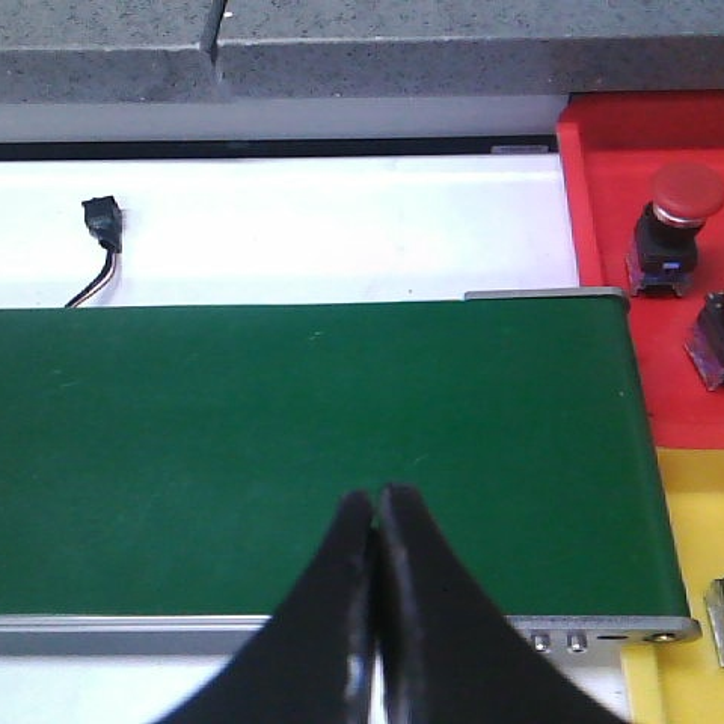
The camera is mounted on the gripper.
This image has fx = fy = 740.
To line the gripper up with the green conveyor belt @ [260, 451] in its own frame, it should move 5.4 cm to the left and 8.6 cm down.
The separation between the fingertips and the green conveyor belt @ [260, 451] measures 21.4 cm.
